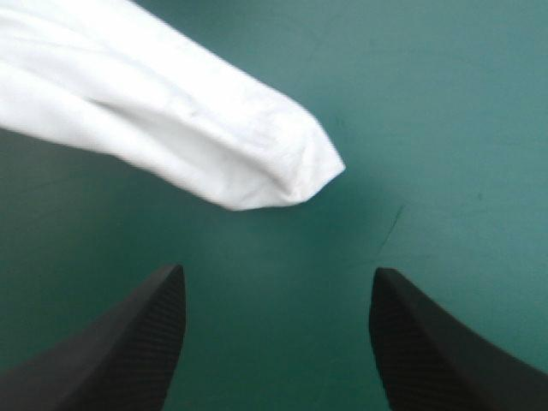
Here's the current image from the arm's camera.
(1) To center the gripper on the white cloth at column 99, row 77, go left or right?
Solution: left
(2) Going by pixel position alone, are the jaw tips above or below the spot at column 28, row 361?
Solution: above
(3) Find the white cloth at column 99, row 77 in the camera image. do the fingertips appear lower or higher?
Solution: lower
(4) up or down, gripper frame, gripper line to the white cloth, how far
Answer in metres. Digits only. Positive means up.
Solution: +0.049
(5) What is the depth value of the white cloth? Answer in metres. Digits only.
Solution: 0.208
